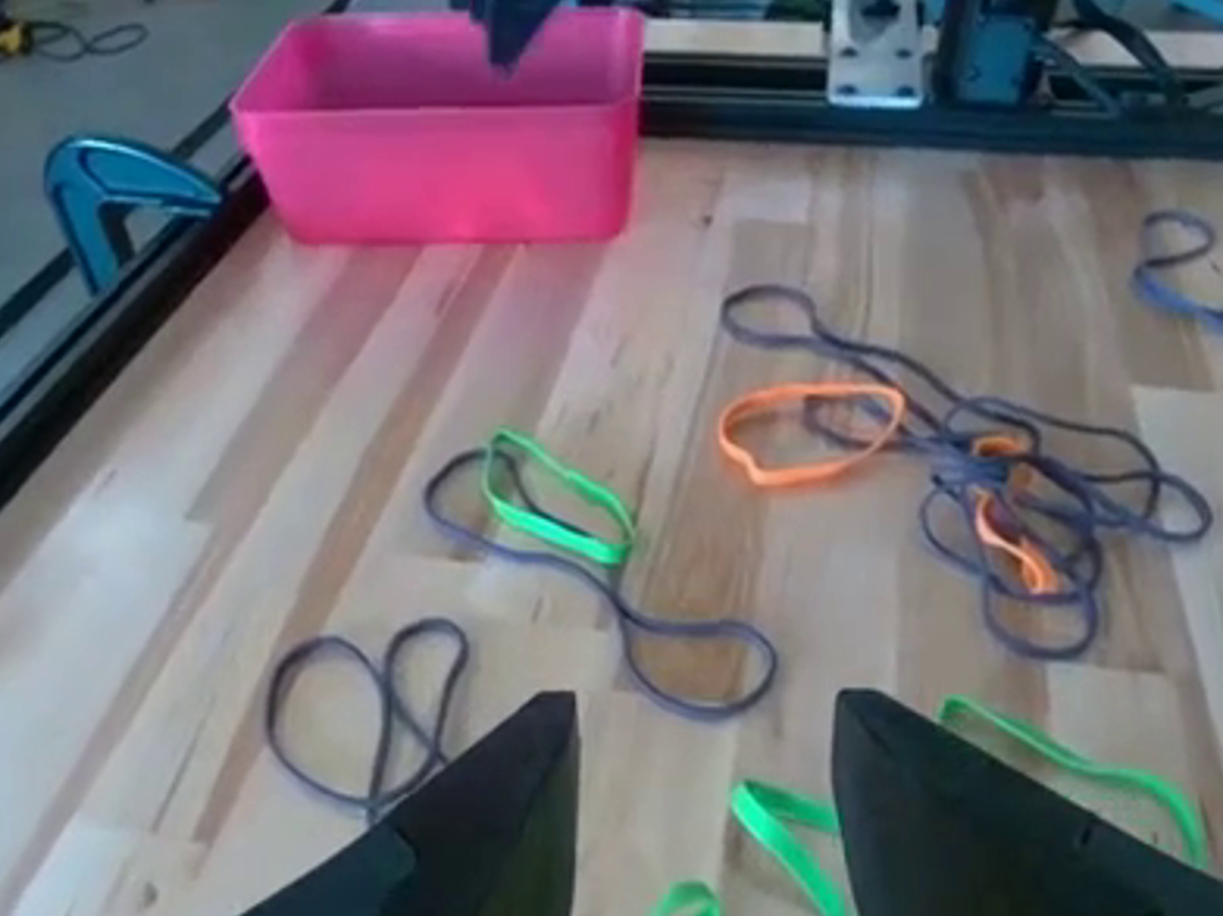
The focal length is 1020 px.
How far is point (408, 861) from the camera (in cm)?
6.7
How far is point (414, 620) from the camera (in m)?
0.321
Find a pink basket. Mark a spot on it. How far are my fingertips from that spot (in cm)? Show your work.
Where the fingertips would meet: pixel (719, 742), depth ≈ 11.0 cm
Pink basket: pixel (420, 148), depth ≈ 44.6 cm
Ahead = object depth - fingertip depth = 44.6 - 11.0 = 33.6 cm
Right of the fingertips ≈ -10.1 cm
Down from the fingertips ≈ -20.3 cm
Total distance = √(ahead² + right² + down²) = √(33.6² + (-10.1)² + (-20.3)²) = 40.5 cm
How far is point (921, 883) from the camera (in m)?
0.082
